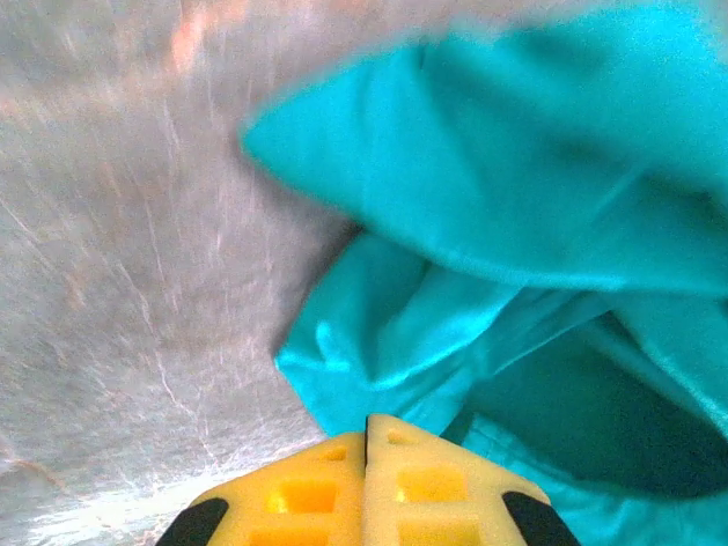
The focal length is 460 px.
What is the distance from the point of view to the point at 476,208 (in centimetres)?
15.5

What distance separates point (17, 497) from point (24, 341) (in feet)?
0.16

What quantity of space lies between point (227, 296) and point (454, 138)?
0.10 m

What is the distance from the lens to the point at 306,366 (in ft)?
0.56

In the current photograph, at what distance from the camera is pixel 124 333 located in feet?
0.48

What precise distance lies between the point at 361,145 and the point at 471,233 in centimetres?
4.8

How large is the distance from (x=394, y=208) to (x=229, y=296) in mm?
65

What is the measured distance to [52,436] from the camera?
14.0 centimetres

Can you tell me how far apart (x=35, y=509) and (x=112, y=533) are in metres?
0.03

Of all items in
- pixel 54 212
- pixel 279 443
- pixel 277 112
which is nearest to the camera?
pixel 54 212

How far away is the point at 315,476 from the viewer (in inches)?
2.68

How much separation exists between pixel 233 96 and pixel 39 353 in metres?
0.10

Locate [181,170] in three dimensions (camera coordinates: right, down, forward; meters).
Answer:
(-0.059, -0.033, 0.146)

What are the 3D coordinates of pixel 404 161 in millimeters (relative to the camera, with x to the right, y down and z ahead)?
(14, -38, 157)

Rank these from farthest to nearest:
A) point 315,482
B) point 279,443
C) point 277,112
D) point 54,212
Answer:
1. point 279,443
2. point 277,112
3. point 54,212
4. point 315,482

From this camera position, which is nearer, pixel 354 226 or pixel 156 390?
pixel 156 390

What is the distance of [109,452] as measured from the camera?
0.15 meters

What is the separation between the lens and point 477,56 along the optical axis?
15.8 centimetres

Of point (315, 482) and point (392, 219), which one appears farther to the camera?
point (392, 219)

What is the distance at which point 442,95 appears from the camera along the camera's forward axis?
6.42 inches

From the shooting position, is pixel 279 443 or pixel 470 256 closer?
pixel 470 256

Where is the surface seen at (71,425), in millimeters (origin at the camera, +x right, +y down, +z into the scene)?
(-93, 48, 142)

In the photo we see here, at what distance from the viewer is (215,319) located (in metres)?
0.16
